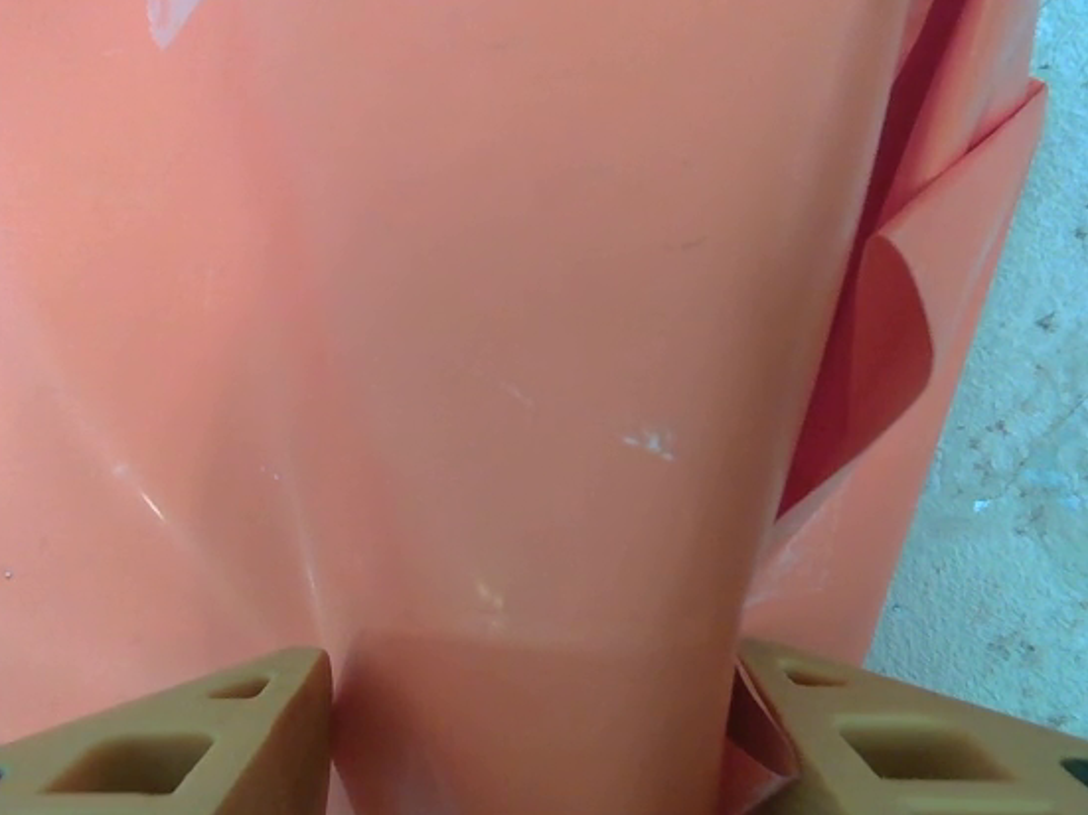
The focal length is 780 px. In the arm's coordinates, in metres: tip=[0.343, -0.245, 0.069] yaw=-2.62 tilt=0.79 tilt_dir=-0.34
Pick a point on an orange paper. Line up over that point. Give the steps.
Orange paper: pixel (484, 283)
Going straight down, the gripper lands at: (532, 687)
Offset right in the image ≈ 0.007 m (measured parallel to the ground, though from here the point appears left of the landing spot)
Offset up in the image ≈ 0.044 m
Image right, in the arm's axes = (cos(yaw), sin(yaw)) = (cos(-2.62), sin(-2.62)) = (-0.867, -0.498)
Image up, in the arm's axes = (-sin(yaw), cos(yaw)) = (0.498, -0.867)
Move = offset right × image right + offset up × image up = 0.007 × (-0.867, -0.498) + 0.044 × (0.498, -0.867) = (0.016, -0.042) m
Target = tip + move = (0.343, -0.245) + (0.016, -0.042) = (0.359, -0.287) m
Length of the move = √(0.016² + (-0.042)²) = 0.045 m
Already lined up (within 0.02 m)? 0.045 ≥ 0.02, so no
